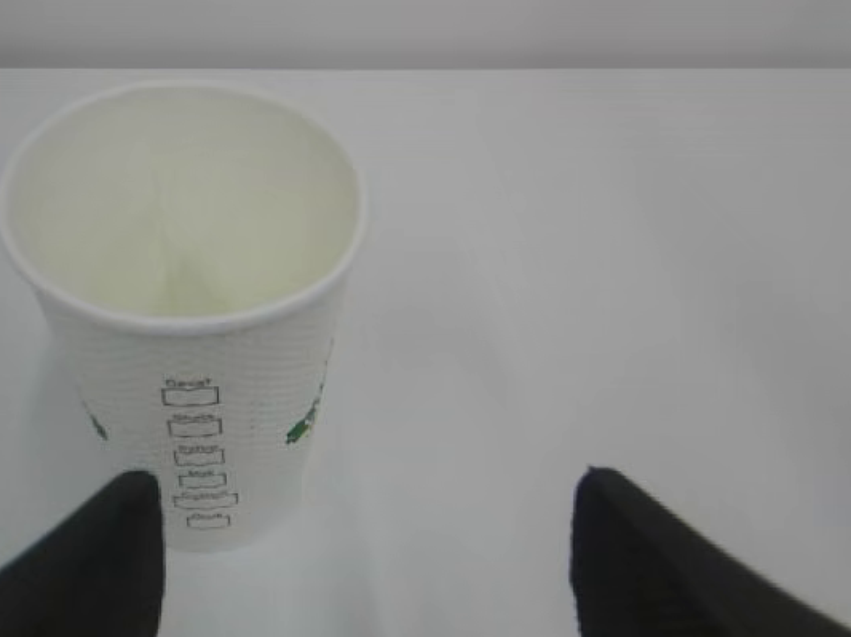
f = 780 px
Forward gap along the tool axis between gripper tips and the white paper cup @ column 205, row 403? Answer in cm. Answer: 5.4 cm.
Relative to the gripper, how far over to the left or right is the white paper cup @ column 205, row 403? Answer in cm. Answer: Left 3.5 cm.
